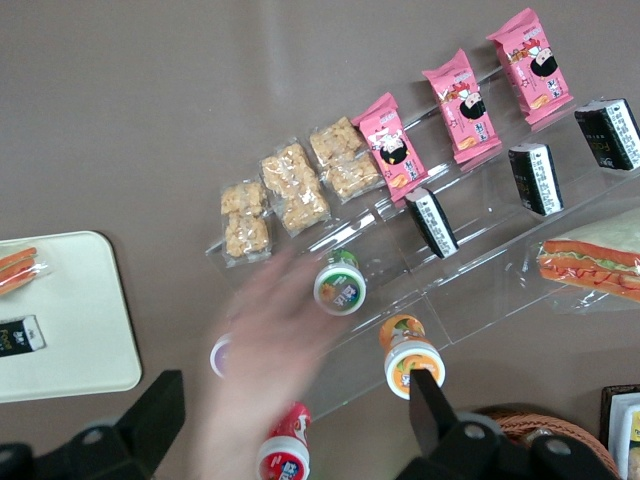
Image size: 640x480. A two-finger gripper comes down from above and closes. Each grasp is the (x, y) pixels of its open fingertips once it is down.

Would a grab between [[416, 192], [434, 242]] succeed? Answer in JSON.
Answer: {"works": false, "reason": "too_narrow"}

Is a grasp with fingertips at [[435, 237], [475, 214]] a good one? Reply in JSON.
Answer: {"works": false, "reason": "finger_hits_object"}

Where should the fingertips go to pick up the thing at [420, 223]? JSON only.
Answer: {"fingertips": [[408, 231], [449, 211]]}

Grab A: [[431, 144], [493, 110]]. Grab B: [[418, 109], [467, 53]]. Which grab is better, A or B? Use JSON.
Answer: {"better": "A", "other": "off_balance"}

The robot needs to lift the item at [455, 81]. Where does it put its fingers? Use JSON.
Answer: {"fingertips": [[427, 121], [487, 104]]}

